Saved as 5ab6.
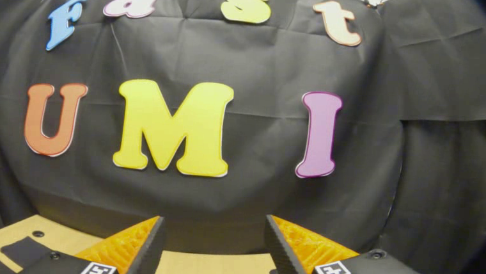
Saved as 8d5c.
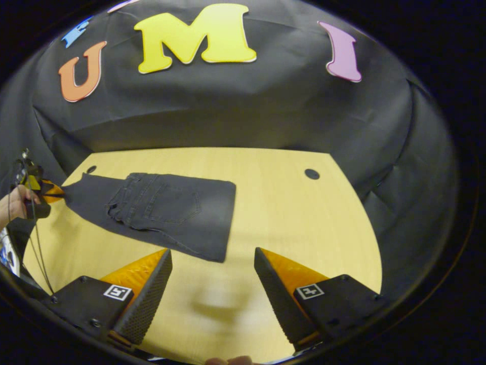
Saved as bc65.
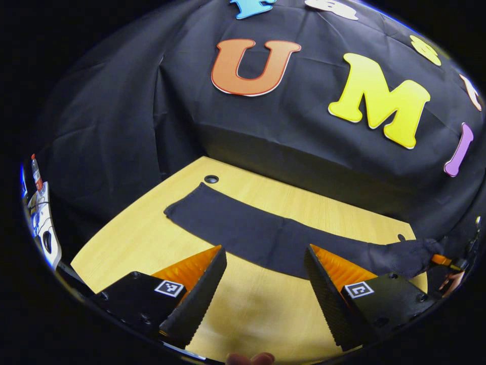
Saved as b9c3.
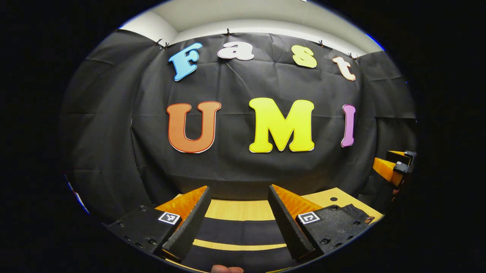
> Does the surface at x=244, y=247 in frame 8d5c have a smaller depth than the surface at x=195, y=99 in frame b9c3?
Yes
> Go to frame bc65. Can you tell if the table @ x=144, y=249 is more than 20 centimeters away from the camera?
Yes
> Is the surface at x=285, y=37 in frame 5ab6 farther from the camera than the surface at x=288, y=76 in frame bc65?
Yes
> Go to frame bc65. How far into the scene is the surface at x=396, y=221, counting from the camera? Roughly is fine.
51 centimeters
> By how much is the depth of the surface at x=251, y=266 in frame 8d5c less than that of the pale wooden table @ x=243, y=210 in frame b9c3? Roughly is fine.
24 centimeters
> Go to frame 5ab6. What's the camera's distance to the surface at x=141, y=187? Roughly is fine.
54 centimeters
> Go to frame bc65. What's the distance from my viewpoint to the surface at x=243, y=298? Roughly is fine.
25 centimeters
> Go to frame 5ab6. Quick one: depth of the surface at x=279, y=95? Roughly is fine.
64 centimeters
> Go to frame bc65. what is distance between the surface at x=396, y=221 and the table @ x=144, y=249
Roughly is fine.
101 centimeters
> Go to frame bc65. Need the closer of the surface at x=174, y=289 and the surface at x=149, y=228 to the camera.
The surface at x=174, y=289
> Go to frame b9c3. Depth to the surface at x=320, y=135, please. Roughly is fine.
55 centimeters
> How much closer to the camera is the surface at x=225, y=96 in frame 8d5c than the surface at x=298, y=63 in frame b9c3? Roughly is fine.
15 centimeters
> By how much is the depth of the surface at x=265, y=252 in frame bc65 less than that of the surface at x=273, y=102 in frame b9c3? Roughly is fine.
19 centimeters
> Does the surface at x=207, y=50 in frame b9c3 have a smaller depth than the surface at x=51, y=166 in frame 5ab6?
No
